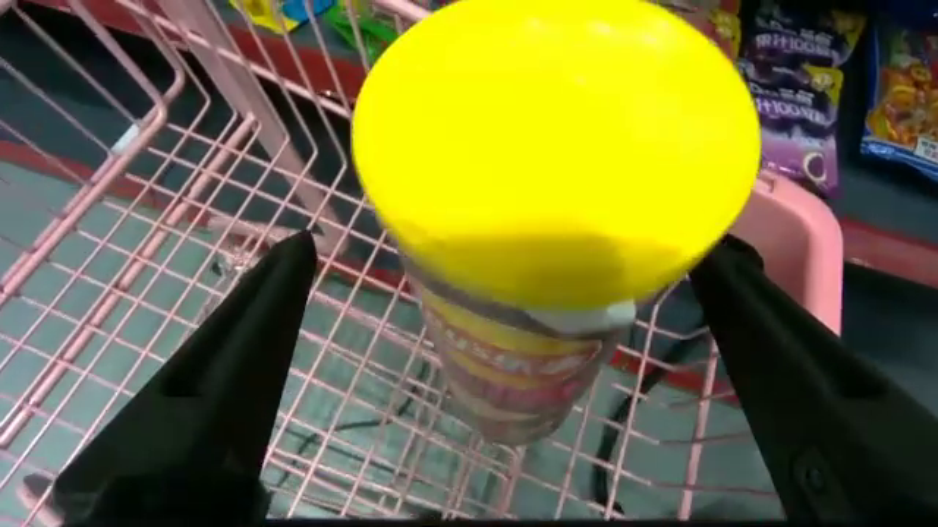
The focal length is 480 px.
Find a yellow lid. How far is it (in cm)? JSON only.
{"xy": [554, 123], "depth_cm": 7.4}
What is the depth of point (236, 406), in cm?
8.4
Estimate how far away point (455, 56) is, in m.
0.080
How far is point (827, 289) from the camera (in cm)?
17.1
